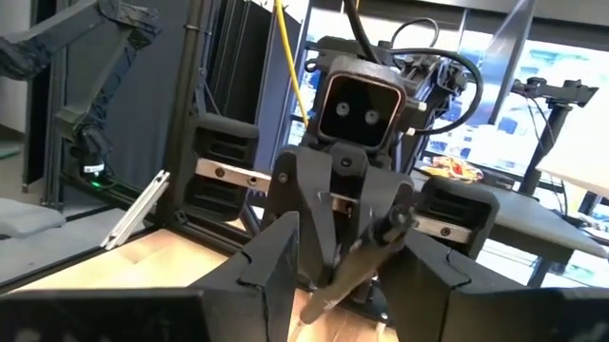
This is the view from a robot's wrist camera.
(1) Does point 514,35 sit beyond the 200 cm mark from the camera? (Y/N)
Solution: N.
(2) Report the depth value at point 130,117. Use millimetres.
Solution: Approximately 1969 mm.
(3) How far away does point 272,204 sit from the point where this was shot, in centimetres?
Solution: Point 272,204 sits about 17.3 cm away.
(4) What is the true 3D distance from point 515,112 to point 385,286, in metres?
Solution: Approximately 3.434 m.
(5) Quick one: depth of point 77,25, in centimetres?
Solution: Roughly 53.4 cm from the viewpoint.
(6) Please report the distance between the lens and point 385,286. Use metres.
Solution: Its depth is about 0.091 m.
